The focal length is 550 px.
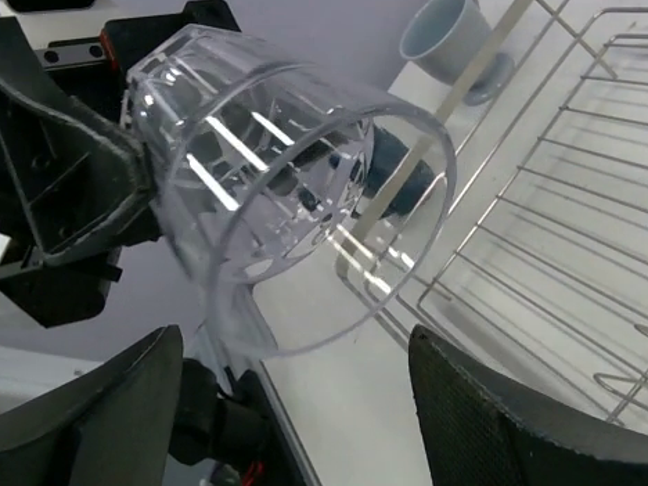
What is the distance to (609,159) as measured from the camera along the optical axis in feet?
1.381

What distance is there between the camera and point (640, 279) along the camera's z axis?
0.373 m

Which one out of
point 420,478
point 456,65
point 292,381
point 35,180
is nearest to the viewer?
point 35,180

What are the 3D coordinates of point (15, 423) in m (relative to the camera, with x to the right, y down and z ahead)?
(-0.044, 0.026, 0.075)

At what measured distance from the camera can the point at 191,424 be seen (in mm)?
515

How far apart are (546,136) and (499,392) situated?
45.4 cm

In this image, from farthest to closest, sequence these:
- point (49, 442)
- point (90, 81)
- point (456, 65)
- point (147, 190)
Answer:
point (456, 65)
point (90, 81)
point (147, 190)
point (49, 442)

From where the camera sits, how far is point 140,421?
0.104 meters

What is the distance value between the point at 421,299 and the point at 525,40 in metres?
0.300

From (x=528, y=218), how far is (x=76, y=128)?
38.6 centimetres

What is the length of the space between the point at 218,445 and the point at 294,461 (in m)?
0.079

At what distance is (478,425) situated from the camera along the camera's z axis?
3.67 inches

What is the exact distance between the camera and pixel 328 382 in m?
0.564

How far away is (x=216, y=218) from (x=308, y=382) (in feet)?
1.554

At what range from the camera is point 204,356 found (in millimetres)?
787

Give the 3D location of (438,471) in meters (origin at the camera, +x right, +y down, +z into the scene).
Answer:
(0.024, 0.048, 0.114)

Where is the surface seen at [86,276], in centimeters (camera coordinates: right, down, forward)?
(-15.5, 2.2, 34.8)

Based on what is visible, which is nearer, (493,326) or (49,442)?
(49,442)

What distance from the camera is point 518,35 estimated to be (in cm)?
59.7

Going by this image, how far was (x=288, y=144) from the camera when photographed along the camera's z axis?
0.134m

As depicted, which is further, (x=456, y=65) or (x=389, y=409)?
(x=456, y=65)

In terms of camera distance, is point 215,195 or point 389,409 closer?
point 215,195

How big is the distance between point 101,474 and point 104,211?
11.9 cm
